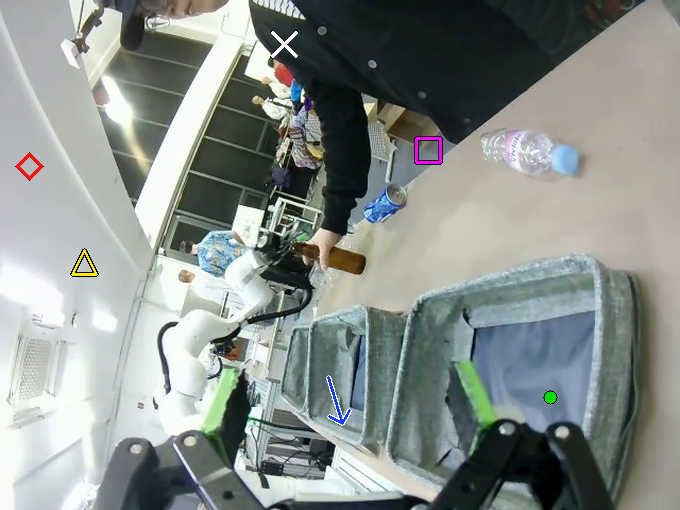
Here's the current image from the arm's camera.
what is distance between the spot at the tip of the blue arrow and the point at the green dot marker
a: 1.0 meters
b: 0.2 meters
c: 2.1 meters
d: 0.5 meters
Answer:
d
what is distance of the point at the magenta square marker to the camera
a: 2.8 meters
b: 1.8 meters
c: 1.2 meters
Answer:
a
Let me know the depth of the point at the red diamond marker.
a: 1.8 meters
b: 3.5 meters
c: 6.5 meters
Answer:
a
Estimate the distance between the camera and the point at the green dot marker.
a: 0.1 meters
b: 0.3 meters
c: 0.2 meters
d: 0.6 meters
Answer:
b
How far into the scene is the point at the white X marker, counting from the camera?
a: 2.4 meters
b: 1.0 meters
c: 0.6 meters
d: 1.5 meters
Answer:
c
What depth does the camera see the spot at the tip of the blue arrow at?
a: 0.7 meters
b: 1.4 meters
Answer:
a
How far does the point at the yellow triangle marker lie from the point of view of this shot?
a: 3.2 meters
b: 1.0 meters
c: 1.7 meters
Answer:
a
